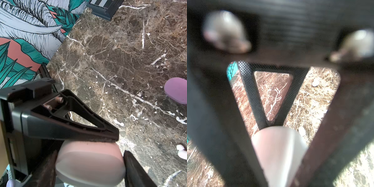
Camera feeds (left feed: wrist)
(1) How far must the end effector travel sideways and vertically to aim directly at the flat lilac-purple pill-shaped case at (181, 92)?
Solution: right 19.0cm, then up 0.0cm
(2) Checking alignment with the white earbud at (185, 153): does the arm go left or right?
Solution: right
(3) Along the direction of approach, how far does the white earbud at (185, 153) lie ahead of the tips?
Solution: 6.9cm
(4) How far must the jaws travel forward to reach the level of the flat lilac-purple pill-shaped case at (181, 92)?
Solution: 12.9cm
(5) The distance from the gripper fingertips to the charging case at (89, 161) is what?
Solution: 1.0cm
